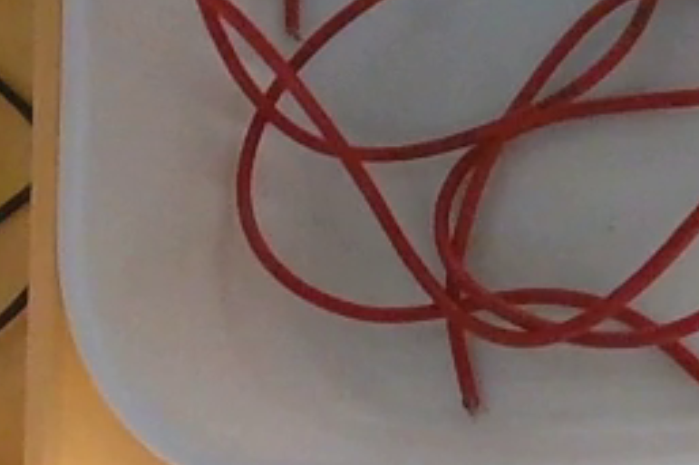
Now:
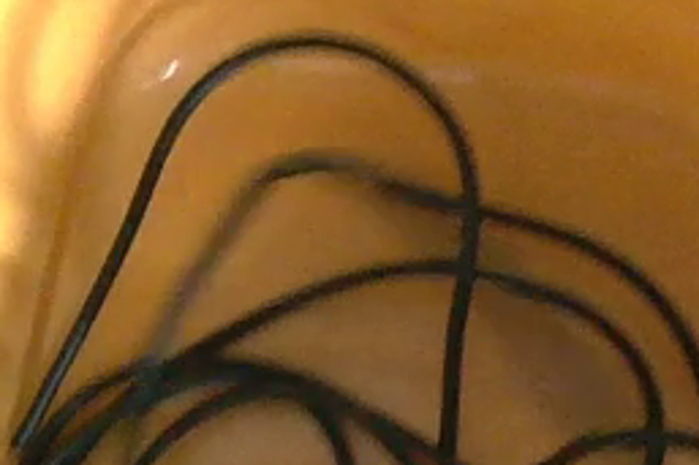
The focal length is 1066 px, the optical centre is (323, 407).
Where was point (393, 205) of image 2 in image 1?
out of view
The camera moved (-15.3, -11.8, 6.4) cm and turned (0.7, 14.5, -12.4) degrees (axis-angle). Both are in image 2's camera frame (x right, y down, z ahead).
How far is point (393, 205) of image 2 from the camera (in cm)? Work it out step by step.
Match in image 1: out of view, so can't triangulate
Depth by eye: about 20.4 cm
